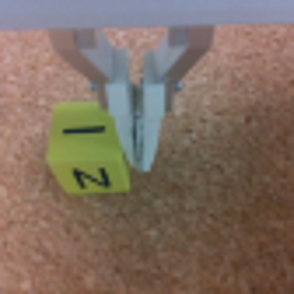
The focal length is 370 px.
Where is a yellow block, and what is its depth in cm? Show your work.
Position in the image: (85, 155)
Edge pixels: (50, 148), (120, 148)
Span in the image = 120 - 50 = 70 px
True span ≈ 3.0 cm
Distance = focal length * true span / span in the image = 370 * 3.0 / 70 = 15.9 cm
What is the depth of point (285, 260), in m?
0.171
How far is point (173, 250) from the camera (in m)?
0.175
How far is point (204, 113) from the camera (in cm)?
21.3
